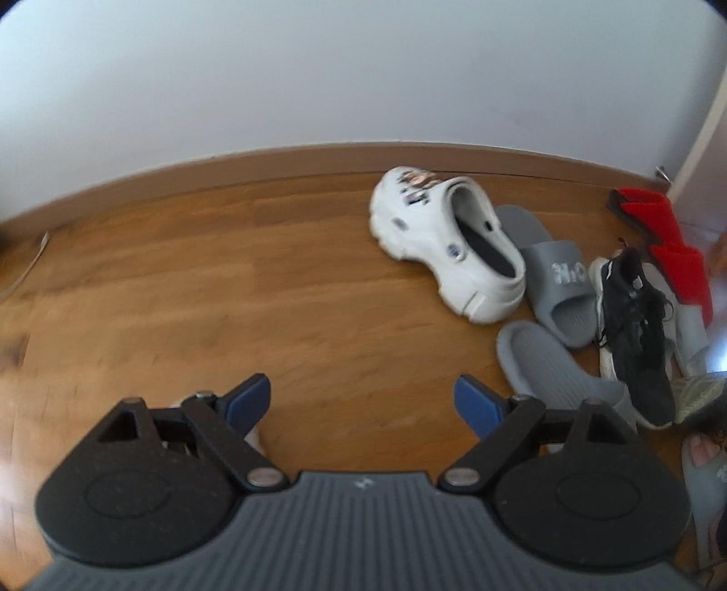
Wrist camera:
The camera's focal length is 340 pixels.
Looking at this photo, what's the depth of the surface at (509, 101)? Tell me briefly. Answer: The camera sees the surface at (509, 101) at a depth of 53.3 cm.
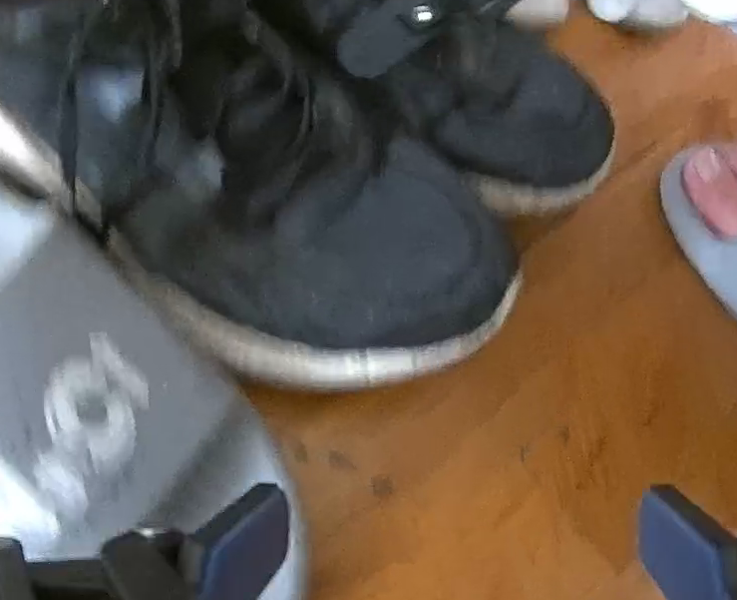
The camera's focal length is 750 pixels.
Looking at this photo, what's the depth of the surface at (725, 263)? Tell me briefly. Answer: The camera sees the surface at (725, 263) at a depth of 33.0 cm.
